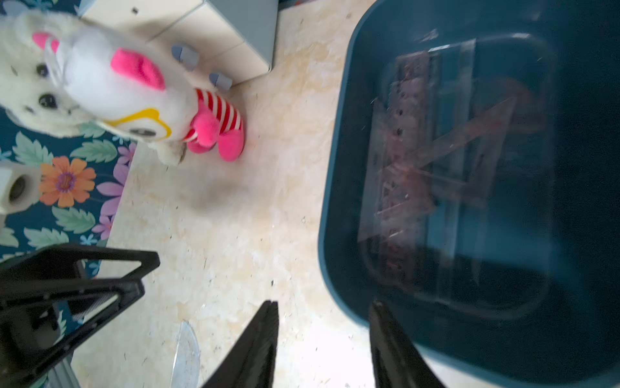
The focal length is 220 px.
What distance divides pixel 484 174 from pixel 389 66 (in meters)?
0.136

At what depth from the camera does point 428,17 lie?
0.188 m

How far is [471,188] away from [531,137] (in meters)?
0.054

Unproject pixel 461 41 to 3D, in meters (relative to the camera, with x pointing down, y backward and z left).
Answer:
(-0.127, -0.201, -0.132)

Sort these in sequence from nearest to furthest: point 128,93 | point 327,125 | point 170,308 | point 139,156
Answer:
point 128,93 < point 327,125 < point 170,308 < point 139,156

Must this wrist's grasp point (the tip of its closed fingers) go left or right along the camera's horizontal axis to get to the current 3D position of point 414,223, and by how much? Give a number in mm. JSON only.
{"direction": "right", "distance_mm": 86}

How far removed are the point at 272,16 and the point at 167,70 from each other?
19.4 centimetres

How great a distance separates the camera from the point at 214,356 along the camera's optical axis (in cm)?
28.5

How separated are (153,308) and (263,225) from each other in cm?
27.3

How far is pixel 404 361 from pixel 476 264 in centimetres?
14.6

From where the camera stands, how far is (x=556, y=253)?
0.149 meters

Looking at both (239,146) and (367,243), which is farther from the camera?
(239,146)

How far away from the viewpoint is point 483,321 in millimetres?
160

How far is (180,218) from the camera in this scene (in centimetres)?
38.2

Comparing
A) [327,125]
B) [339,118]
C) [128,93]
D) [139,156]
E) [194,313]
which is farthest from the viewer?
[139,156]

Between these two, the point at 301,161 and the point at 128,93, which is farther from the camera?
the point at 301,161

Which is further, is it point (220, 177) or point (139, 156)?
point (139, 156)

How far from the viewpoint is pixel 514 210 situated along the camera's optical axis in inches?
6.49

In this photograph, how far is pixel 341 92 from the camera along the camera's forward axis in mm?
177

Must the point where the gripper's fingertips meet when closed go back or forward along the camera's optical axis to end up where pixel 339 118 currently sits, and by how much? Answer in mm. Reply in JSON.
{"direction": "forward", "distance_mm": 78}

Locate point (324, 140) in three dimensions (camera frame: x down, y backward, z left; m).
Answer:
(-0.055, -0.262, -0.007)

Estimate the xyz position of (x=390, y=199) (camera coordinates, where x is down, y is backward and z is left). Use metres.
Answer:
(0.009, -0.212, -0.070)

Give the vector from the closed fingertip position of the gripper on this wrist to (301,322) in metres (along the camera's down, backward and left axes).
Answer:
(0.084, -0.139, 0.019)

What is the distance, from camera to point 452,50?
206 mm

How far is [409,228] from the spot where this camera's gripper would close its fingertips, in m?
0.133

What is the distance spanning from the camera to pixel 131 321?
1.307 feet
